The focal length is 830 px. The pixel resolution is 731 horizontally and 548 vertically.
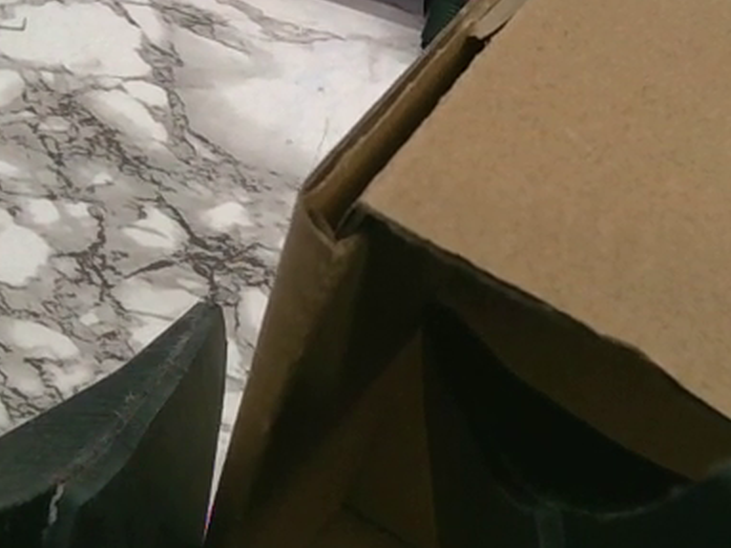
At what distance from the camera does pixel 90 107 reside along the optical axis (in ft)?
0.95

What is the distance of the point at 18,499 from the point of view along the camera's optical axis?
0.211 ft

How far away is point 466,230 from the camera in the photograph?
8.5cm

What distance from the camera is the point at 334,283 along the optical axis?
0.09 metres

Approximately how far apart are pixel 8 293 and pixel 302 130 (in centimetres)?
11.8

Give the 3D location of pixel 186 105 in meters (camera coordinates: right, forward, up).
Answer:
(-0.066, 0.299, 0.062)

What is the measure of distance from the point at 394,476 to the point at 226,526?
8.8cm

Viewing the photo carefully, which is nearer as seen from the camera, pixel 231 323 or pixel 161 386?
pixel 161 386

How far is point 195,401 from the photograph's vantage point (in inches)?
4.63

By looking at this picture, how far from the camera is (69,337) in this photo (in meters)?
0.24

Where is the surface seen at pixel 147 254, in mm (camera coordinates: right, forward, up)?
(-69, 263, 6)

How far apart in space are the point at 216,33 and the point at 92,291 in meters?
0.13

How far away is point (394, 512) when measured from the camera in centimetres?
21.9

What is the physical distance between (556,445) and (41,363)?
7.42 inches

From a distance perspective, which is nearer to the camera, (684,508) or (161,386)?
(684,508)

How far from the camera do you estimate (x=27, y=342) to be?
23.8cm

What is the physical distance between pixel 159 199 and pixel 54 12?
9.7cm

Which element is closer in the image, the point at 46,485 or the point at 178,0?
the point at 46,485

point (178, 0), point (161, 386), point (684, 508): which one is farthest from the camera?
point (178, 0)

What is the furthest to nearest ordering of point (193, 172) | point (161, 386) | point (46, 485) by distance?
point (193, 172), point (161, 386), point (46, 485)

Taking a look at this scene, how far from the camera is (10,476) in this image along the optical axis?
0.07m

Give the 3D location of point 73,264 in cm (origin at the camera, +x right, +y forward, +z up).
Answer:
(-9.0, 25.5, 0.3)

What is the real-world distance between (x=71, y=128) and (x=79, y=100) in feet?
0.04
